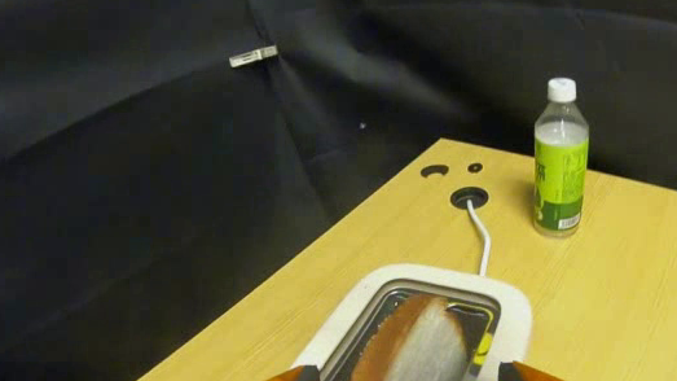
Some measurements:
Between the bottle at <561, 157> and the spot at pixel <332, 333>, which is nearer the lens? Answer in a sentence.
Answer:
It looks like the spot at pixel <332, 333> is nearer.
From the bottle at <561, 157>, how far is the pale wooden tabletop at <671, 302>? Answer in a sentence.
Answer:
The distance is about 21.6 centimetres.
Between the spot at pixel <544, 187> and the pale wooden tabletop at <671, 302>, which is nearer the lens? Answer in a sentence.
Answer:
The pale wooden tabletop at <671, 302> is closer.
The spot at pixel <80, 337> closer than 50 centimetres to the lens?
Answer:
nope
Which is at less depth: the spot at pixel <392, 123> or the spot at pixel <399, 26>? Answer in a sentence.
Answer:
Pretty sure it's the spot at pixel <399, 26>.
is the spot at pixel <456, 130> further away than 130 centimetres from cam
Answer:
nope
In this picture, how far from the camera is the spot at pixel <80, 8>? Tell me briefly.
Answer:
Estimated at 55.8 centimetres.
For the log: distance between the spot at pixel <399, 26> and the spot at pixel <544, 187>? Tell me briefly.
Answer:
About 41.3 centimetres apart.
